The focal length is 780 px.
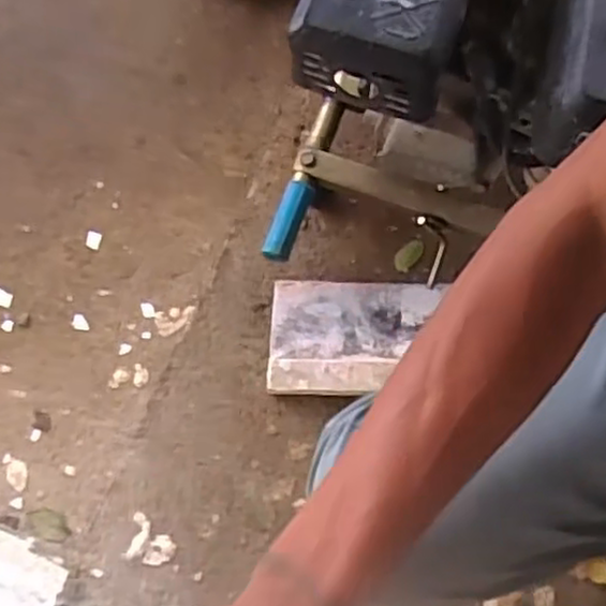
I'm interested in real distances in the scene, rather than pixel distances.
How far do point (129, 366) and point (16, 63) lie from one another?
47.1cm

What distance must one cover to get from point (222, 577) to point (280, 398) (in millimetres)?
163

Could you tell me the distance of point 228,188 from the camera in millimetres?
1021

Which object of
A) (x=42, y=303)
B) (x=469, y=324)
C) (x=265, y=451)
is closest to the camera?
(x=469, y=324)

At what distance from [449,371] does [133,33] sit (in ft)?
2.87

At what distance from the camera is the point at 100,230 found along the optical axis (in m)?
1.03

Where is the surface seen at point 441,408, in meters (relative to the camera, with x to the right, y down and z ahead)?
(0.065, 0.047, 0.374)

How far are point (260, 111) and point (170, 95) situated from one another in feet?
0.42

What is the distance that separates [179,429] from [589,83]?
0.51 metres

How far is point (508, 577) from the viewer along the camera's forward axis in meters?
0.48

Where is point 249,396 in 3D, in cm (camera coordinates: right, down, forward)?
(-5.1, 8.7, 79.5)

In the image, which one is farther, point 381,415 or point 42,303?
point 42,303

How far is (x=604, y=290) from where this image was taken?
377 millimetres

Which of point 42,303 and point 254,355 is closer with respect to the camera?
point 254,355

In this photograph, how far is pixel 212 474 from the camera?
30.45 inches

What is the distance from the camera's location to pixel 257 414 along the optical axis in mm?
790

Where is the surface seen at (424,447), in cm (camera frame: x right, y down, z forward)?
(5.7, 6.4, 37.2)

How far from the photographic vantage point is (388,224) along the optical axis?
2.716ft

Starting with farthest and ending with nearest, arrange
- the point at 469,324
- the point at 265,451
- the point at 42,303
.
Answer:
1. the point at 42,303
2. the point at 265,451
3. the point at 469,324

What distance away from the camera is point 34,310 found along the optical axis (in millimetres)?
1013

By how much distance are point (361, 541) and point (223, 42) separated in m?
0.86

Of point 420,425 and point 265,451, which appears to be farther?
point 265,451

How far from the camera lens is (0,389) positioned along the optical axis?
0.99 m
